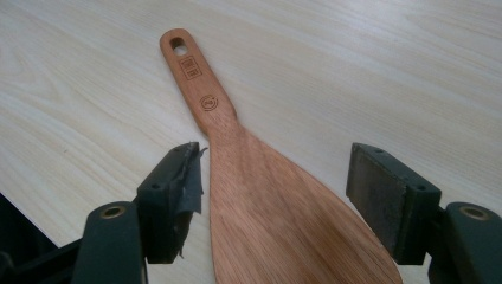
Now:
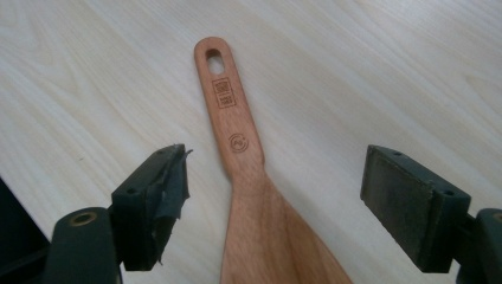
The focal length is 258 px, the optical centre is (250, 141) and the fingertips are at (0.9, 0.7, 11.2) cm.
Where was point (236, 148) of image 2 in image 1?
[207, 107]
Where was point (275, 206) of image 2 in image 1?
[252, 148]
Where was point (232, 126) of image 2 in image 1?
[201, 91]
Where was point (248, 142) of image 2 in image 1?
[217, 100]
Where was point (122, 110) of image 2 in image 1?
[100, 103]
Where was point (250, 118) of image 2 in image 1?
[216, 82]
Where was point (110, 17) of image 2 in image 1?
[84, 36]
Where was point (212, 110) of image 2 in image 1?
[181, 82]
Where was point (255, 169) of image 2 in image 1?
[227, 121]
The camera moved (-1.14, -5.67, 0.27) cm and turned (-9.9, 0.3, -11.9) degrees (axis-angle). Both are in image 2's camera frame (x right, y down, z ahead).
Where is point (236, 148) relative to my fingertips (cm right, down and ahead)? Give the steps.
Match in image 1: (207, 107)
Lens distortion: small
Without the rotation = (207, 107) rotated by (9.9, -0.3, 11.9) degrees = (217, 52)
Shift in y = 52 - 148 = -96 px
Pixels from centre = 52 - 141 = -89 px
Depth = (focal length · move down - pixels from centre · move ahead) / shift = (258 · (-5.67) - (-89) · 0.27) / (-96) = (-1462.86 - (-24.03)) / (-96) = -1438.83 / (-96) = 15.0 cm
Right of the camera = (x - centre x) · depth / focal length = (236 - 250) · 15.0 / 258 = -0.8 cm
Down from the camera = (y - centre y) · depth / focal length = (148 - 141) · 15.0 / 258 = 0.4 cm
Offset = (right, down, depth) - fingertips = (-0.8, 0.4, 15.0) - (0.9, 0.7, 11.2) = (-1.7, -0.3, 3.8) cm
Between the fingers? no
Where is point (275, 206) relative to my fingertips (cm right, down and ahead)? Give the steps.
Match in image 1: (252, 148)
Lens distortion: small
Without the rotation = (252, 148) rotated by (9.9, -0.3, 11.9) degrees = (254, 104)
Shift in y = 104 - 206 = -102 px
Pixels from centre = 104 - 141 = -37 px
Depth = (focal length · move down - pixels from centre · move ahead) / shift = (258 · (-5.67) - (-37) · 0.27) / (-102) = (-1462.86 - (-9.99)) / (-102) = -1452.87 / (-102) = 14.2 cm
Right of the camera = (x - centre x) · depth / focal length = (275 - 250) · 14.2 / 258 = 1.4 cm
Down from the camera = (y - centre y) · depth / focal length = (206 - 141) · 14.2 / 258 = 3.6 cm
Offset = (right, down, depth) - fingertips = (1.4, 3.6, 14.2) - (0.9, 0.7, 11.2) = (0.5, 2.9, 3.0) cm
Between the fingers? no
